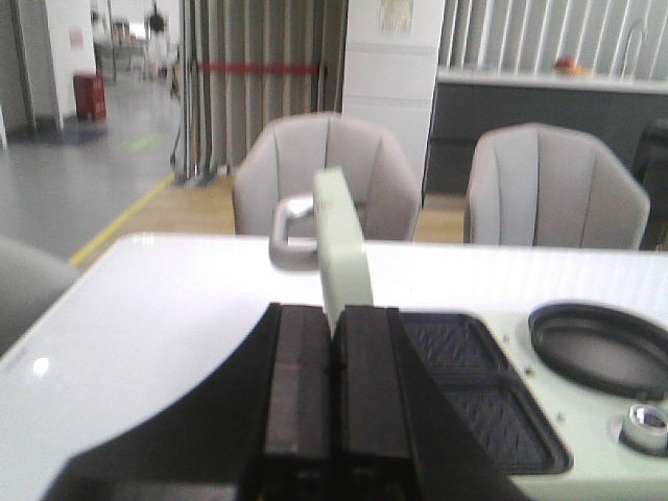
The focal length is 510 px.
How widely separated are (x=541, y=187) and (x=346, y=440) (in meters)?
1.484

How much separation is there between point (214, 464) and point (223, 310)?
67.2cm

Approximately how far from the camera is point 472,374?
50.8cm

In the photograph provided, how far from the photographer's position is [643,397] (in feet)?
1.579

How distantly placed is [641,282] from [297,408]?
0.955m

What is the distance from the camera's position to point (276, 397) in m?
0.082

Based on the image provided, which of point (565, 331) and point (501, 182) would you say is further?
point (501, 182)

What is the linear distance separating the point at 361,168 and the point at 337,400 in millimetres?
1314

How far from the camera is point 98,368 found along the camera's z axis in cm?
58.7

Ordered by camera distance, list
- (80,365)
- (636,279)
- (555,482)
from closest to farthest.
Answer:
1. (555,482)
2. (80,365)
3. (636,279)

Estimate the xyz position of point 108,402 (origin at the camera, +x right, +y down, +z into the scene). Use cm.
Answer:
(-23.6, 18.2, 53.6)

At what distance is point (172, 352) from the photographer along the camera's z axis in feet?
2.042

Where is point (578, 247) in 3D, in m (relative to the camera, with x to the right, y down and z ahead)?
(0.673, 0.057, 1.423)

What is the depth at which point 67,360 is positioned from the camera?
59.8 cm

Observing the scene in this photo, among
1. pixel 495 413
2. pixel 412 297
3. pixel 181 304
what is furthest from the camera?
pixel 412 297

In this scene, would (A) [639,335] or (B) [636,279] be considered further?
(B) [636,279]

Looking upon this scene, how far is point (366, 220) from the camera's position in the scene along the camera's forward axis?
4.556 feet

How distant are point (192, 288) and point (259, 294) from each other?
10.2 centimetres

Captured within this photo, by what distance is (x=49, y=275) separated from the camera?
29.50 inches

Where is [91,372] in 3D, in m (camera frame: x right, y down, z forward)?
(-0.274, 0.163, 0.580)

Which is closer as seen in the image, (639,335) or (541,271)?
(639,335)

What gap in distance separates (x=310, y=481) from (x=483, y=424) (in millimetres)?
424

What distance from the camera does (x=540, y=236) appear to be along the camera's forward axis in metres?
1.451
